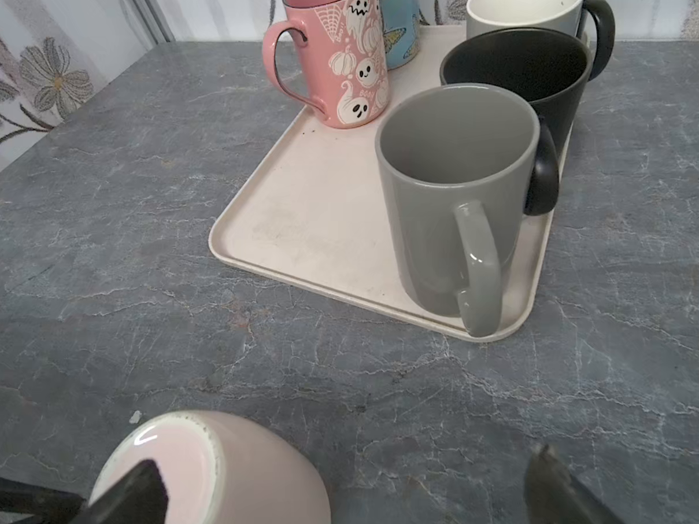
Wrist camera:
If someone meant to list the dark handle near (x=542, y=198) and the mug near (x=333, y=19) from left to right but mistakenly went right to left, which would they name first, the dark handle or the mug?
A) the mug
B) the dark handle
Answer:
B)
If the wrist turned the camera away from the dark handle, would it be turning left or right?
A) right
B) left
Answer:
B)
Using a depth slice that isolates whichever of the dark handle and the mug is nearer, would the slice contain the mug?
A) no
B) yes
Answer:
A)
